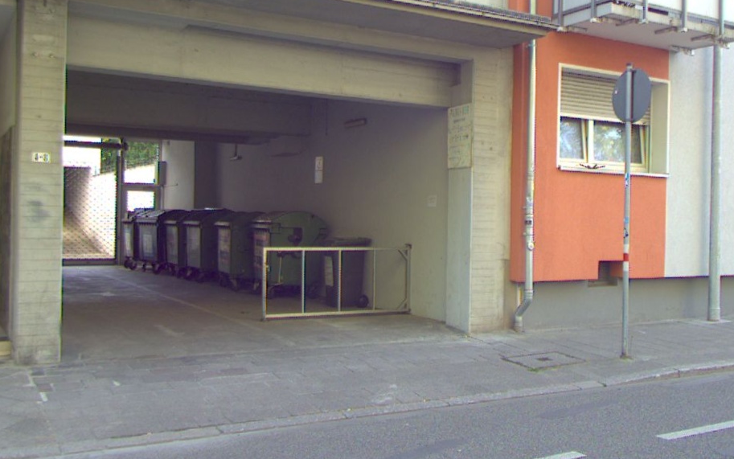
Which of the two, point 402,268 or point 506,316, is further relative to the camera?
point 402,268

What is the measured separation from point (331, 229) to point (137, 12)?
6.06 m

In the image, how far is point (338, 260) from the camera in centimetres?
1223

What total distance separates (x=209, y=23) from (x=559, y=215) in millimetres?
5084

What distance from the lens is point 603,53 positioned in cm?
1090

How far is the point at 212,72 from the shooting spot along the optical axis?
8.92 metres

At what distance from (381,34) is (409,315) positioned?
361 cm

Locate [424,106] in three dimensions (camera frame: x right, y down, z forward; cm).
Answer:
(81, -168, 1117)

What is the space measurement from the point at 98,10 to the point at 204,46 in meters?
1.16

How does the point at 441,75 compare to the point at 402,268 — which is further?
the point at 402,268

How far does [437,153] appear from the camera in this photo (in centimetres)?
1091

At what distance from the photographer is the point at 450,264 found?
1037cm

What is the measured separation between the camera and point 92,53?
826 centimetres

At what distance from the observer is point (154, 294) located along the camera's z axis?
1271 cm

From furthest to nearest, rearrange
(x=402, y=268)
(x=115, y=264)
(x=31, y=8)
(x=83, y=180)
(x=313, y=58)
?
1. (x=83, y=180)
2. (x=115, y=264)
3. (x=402, y=268)
4. (x=313, y=58)
5. (x=31, y=8)

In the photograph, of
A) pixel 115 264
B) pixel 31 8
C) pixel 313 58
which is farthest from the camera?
pixel 115 264

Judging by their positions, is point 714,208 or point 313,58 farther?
point 714,208

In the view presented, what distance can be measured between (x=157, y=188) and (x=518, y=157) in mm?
13817

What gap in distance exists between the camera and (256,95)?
14.1 m

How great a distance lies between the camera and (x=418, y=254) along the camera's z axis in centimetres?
1131

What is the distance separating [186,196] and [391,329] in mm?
11025

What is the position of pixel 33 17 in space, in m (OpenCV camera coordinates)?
(-3.13, -1.91, 7.46)

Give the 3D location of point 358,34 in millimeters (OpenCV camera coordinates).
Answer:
(-101, -2187, 9238)
